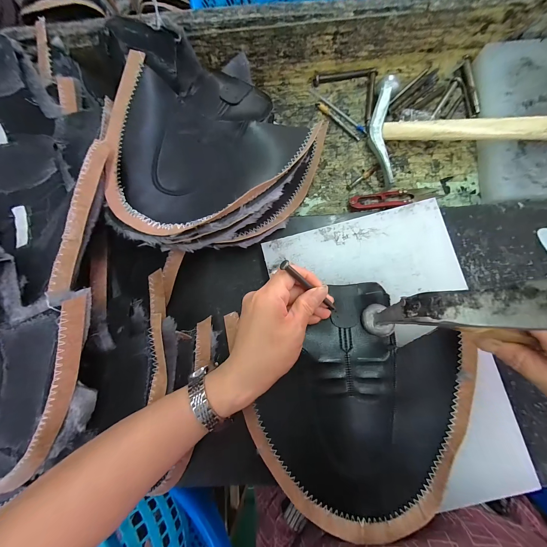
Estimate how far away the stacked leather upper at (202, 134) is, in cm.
28.8
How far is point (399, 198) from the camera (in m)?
0.308
